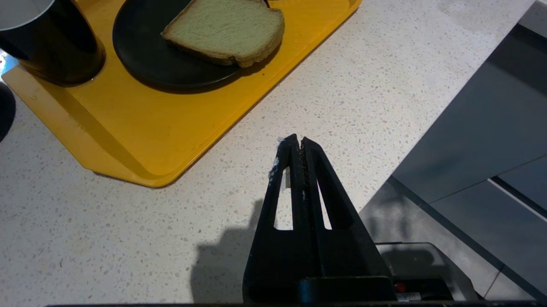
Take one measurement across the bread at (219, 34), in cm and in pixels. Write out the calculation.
Physical size ≈ 15.2 cm
Edge pixels: (160, 34), (283, 34)
Size in pixels = 283 − 160 = 123 px
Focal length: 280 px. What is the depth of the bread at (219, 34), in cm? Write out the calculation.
Distance from the camera = focal length × physical size / size in pixels = 280 × 15.2 / 123 = 34.6 cm
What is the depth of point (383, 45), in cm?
37.1
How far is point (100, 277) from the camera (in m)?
0.26
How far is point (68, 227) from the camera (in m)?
0.28
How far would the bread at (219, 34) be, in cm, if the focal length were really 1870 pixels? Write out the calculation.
Distance from the camera = focal length × physical size / size in pixels = 1870 × 15.2 / 123 = 231.1 cm
